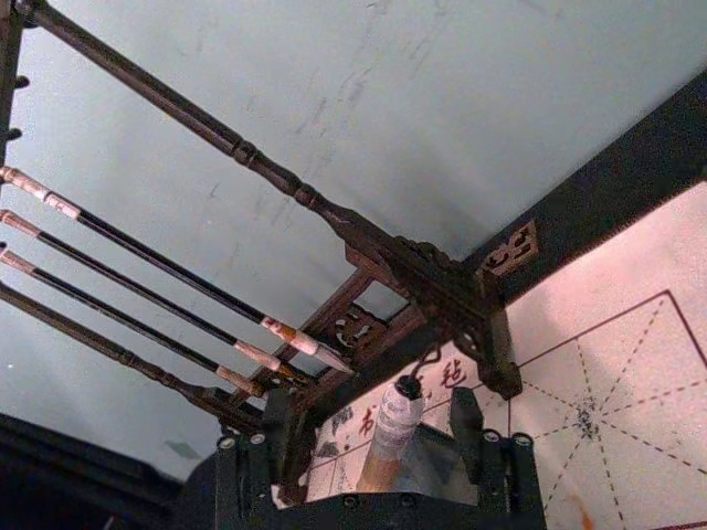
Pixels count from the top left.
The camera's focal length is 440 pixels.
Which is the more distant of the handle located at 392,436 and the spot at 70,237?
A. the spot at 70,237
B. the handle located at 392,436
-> A
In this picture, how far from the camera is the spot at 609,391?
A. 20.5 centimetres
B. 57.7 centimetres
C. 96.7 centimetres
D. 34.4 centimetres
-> A
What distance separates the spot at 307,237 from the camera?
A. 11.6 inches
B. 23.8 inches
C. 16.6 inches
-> C
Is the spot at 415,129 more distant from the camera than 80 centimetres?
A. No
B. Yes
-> A
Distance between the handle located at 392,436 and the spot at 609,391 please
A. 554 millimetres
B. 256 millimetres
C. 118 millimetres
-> C
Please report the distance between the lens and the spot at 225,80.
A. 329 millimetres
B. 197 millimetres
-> A
